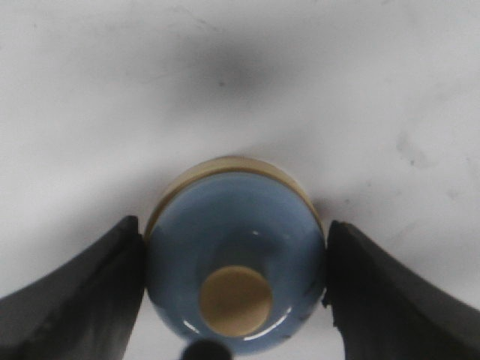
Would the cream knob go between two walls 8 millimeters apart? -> no
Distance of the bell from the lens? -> Its depth is about 98 millimeters.
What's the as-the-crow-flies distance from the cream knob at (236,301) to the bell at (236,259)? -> Around 10 millimeters, point to point.
